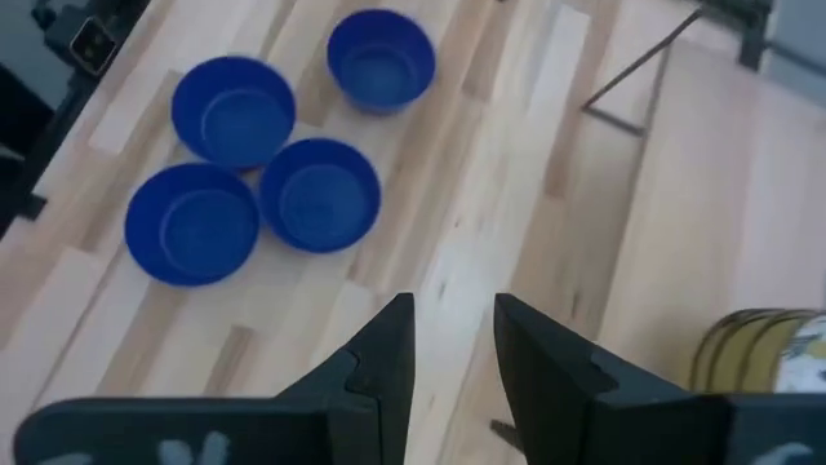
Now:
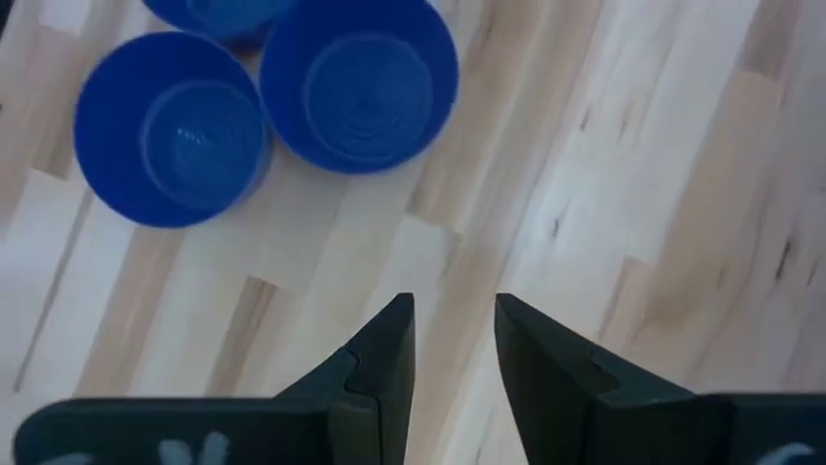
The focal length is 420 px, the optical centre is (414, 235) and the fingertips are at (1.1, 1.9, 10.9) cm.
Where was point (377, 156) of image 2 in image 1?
[329, 242]
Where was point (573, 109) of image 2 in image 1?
[450, 215]
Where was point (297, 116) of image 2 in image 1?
[277, 215]
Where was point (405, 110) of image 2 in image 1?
[347, 212]
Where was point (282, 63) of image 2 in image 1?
[270, 181]
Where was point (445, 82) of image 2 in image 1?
[373, 196]
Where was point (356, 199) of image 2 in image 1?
[313, 270]
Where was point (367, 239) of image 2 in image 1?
[319, 298]
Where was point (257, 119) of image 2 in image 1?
[251, 216]
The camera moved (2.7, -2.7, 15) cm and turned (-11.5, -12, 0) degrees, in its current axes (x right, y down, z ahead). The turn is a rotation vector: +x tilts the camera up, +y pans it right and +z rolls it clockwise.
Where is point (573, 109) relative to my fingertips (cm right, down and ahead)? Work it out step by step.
Same point in image 1: (450, 215)
Lens distortion: small, but there's too little parallax to triangulate reliably
Depth by eye ≈ 28.2 cm
Right of the camera = (x - centre x) * depth / focal length = (573 - 414) * 28.2 / 420 = 10.7 cm
Down from the camera = (y - centre y) * depth / focal length = (109 - 235) * 28.2 / 420 = -8.5 cm
From the fingertips = (right, down, depth) - fingertips = (10.7, -8.5, 28.2) - (1.1, 1.9, 10.9) = (9.6, -10.4, 17.3) cm
If I closed now, would that point be between the fingertips? no
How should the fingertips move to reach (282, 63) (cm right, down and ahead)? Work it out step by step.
Same point in image 1: (270, 181)
Lens distortion: small
Without the rotation = (270, 181) rotated by (11.5, 12, 0) degrees = (359, 96)
Shift in x = 359 - 282 = 77 px
Pixels from centre = 359 - 414 = -55 px
Depth = (focal length * move right - pixels from centre * move ahead) / shift = (420 * 2.7 - (-55) * 15) / 77 = (1134 - (-825)) / 77 = 1959 / 77 = 25.4 cm
Right of the camera = (x - centre x) * depth / focal length = (282 - 414) * 25.4 / 420 = -8.0 cm
Down from the camera = (y - centre y) * depth / focal length = (63 - 235) * 25.4 / 420 = -10.4 cm
From the fingertips = (right, down, depth) - fingertips = (-8.0, -10.4, 25.4) - (1.1, 1.9, 10.9) = (-9.1, -12.3, 14.5) cm
If I closed now, would that point be between the fingertips? no
